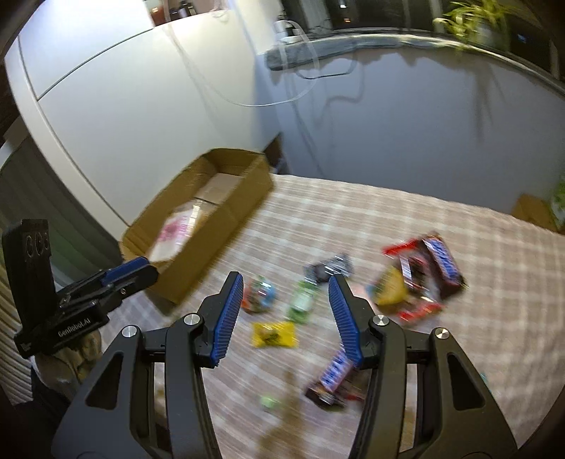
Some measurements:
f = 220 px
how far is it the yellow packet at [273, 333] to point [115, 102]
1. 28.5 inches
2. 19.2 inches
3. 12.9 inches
2. 19.2 inches
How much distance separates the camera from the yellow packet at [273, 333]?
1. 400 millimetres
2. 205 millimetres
2. 205 millimetres
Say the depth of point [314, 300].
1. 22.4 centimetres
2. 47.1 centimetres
1. 22.4 centimetres
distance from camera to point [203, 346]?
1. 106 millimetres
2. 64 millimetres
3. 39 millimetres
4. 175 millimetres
2. 64 millimetres
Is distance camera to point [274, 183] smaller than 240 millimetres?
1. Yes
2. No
2. No
